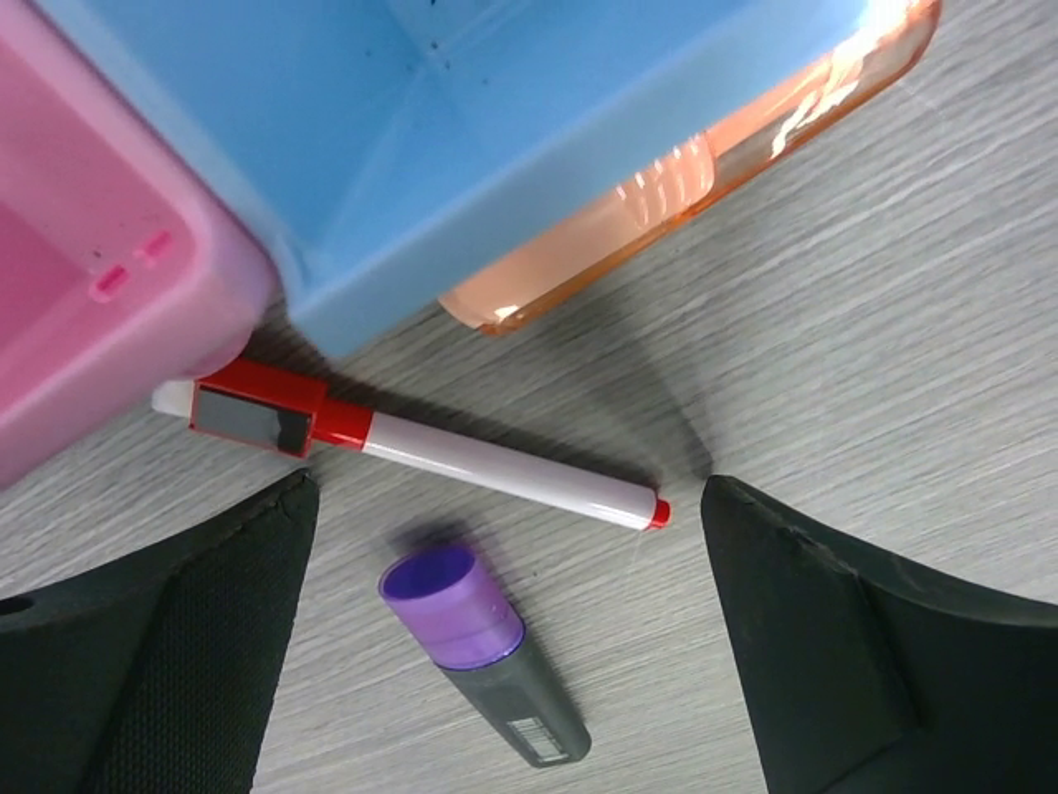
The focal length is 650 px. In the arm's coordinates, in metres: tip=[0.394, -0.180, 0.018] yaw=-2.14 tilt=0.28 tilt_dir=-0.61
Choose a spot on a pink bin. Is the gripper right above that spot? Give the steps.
Pink bin: at (116, 331)
Spot straight below the gripper: (515, 480)
Error right in the image ~ -0.025 m
Error up in the image ~ 0.079 m
Image right, in the arm's axes = (cos(yaw), sin(yaw)) = (cos(-2.14), sin(-2.14)) = (-0.539, -0.842)
Image up, in the arm's axes = (-sin(yaw), cos(yaw)) = (0.842, -0.539)
Move = error right * image right + error up * image up = -0.025 * (-0.539, -0.842) + 0.079 * (0.842, -0.539) = (0.080, -0.022) m
New position = tip + move = (0.394, -0.180) + (0.080, -0.022) = (0.474, -0.202) m
Distance to move = sqrt(0.080**2 + (-0.022)**2) = 0.083 m
Lined up (within 0.02 m)? 0.083 >= 0.02, so no
